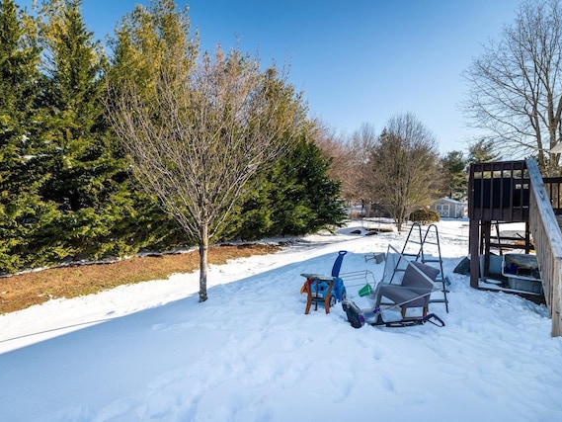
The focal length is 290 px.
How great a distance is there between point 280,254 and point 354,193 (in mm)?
17371

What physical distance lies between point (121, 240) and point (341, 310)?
7.25 m

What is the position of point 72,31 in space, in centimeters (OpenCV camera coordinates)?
(-592, -511, 793)

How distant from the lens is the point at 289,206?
47.6 feet

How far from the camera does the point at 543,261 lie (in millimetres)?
4680

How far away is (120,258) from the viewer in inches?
357

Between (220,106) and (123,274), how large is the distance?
5.45 m

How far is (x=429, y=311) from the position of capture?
498 cm

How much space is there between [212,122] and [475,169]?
5514 millimetres

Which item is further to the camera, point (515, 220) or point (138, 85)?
point (138, 85)

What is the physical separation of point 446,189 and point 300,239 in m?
34.8

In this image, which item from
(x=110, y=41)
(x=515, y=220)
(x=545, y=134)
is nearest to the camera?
(x=515, y=220)

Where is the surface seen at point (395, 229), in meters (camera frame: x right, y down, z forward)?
(8.14, 1.34, 20.89)

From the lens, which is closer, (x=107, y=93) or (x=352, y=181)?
(x=107, y=93)

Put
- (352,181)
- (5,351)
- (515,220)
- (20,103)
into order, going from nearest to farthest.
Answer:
(5,351) < (515,220) < (20,103) < (352,181)

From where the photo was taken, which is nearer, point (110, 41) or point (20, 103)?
point (20, 103)

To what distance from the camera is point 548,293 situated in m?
4.35

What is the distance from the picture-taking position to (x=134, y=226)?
30.1ft

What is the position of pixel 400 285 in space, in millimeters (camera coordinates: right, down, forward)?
(2044, 1272, 5036)

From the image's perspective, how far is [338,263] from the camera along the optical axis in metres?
5.57

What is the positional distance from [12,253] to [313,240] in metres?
12.5

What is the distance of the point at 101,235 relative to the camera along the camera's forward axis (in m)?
8.60

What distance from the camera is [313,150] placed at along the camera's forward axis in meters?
15.8
